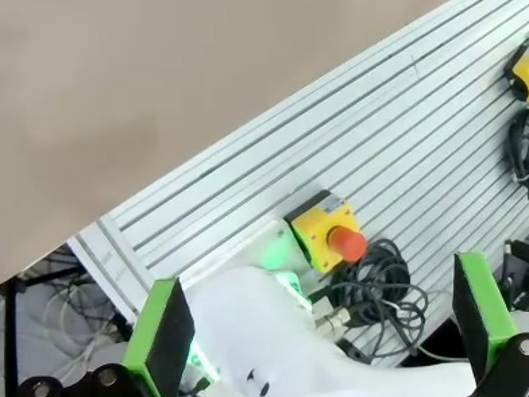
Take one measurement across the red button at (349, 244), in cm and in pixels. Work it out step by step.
Physical size ≈ 5.1 cm
Opposite edges: (328, 234), (364, 252)
Size in pixels = √((364 − 328)² + (252 − 234)²) = 40 px
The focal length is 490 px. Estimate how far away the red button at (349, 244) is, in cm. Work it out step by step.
Distance = focal length × physical size ÷ size in pixels = 490 × 5.1 ÷ 40 = 62.5 cm
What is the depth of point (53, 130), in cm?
34.8
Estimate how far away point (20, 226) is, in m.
0.344
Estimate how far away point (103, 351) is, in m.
1.324
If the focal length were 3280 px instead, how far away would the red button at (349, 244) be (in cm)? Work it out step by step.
Distance = focal length × physical size ÷ size in pixels = 3280 × 5.1 ÷ 40 = 418.2 cm
